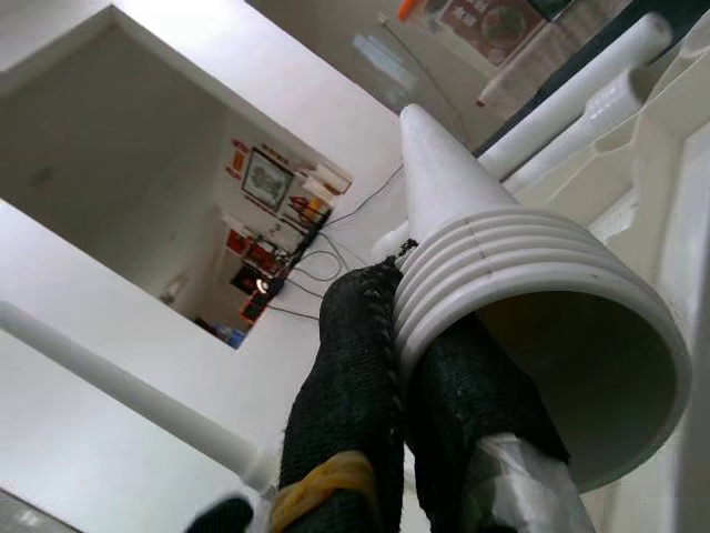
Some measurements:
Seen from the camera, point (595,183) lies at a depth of 328 millimetres.
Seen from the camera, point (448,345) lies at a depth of 61 millimetres.
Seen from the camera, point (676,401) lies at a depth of 69 millimetres.
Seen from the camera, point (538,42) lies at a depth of 849 millimetres.
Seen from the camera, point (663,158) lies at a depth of 274 millimetres.
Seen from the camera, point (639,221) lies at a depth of 254 millimetres.
